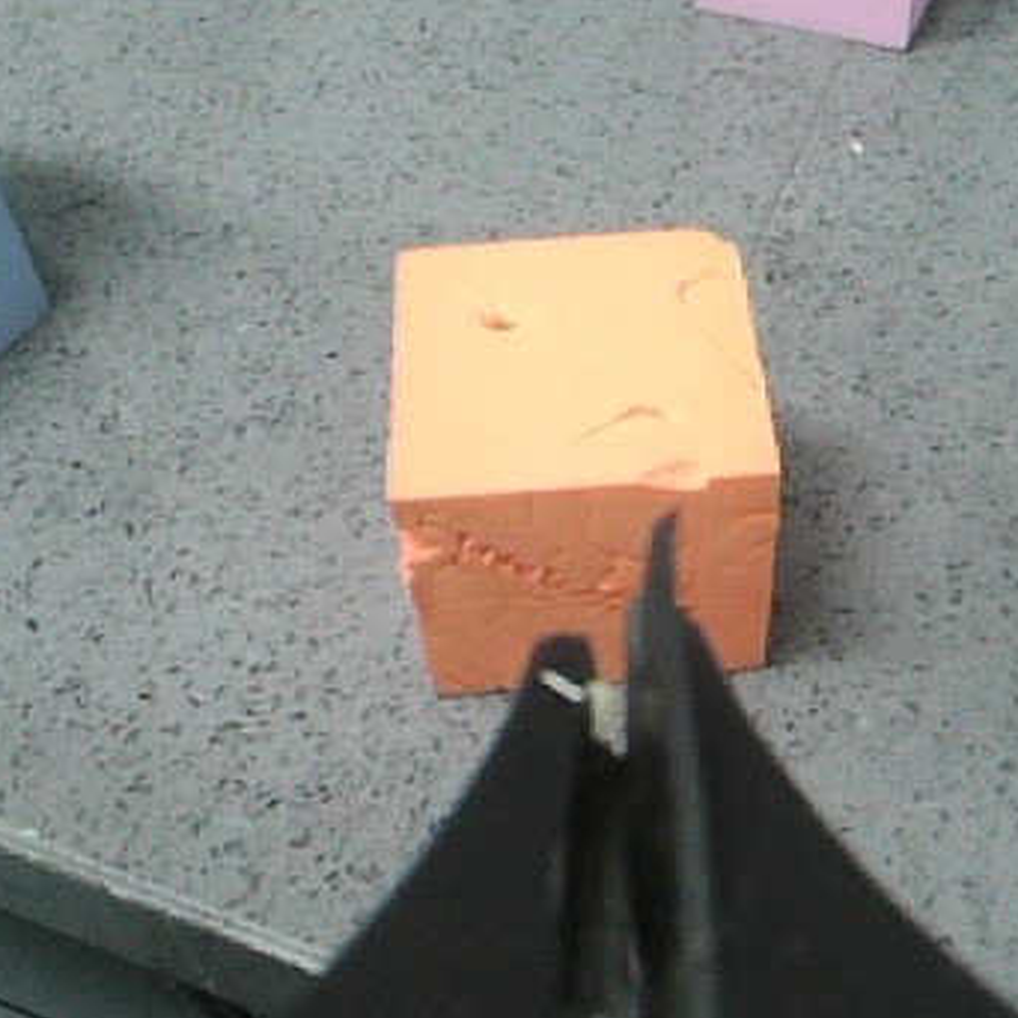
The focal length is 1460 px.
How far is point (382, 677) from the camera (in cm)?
27.6
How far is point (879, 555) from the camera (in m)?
0.291
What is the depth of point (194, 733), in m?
0.269
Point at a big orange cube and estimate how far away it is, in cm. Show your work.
Pixel: (581, 397)
Edges: (389, 474), (775, 444)
Apparent span = √((775 - 389)² + (474 - 444)²) = 387 px
Actual span ≈ 6.2 cm
Depth = focal length × actual span / apparent span = 1460 × 6.2 / 387 = 23.4 cm
